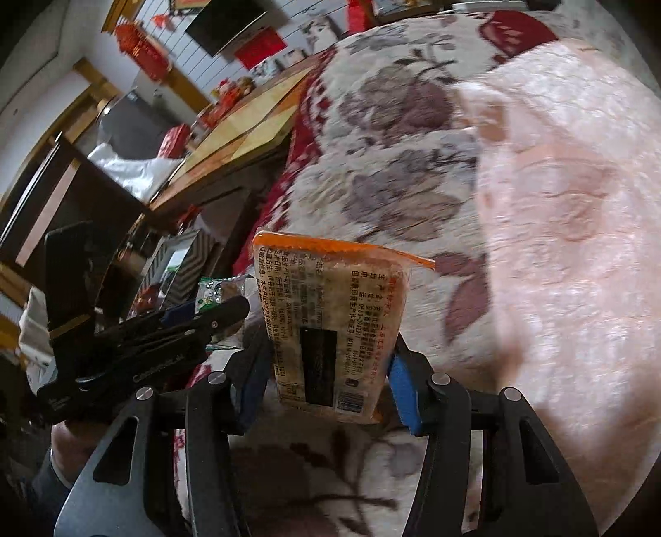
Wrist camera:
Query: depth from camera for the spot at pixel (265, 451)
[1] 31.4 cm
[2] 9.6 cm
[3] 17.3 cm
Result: 3
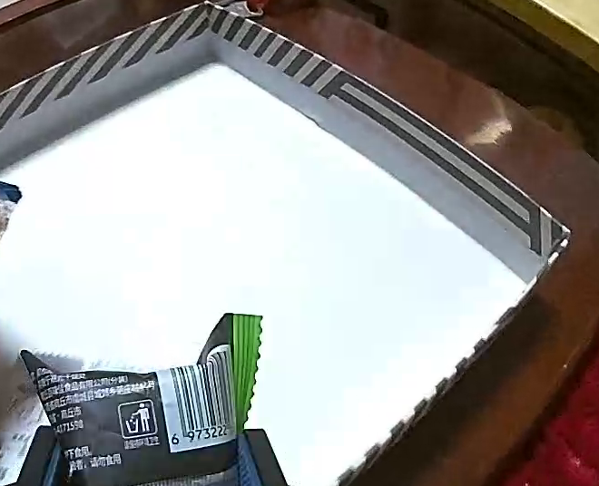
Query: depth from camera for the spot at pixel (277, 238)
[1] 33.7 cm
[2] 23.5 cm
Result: 2
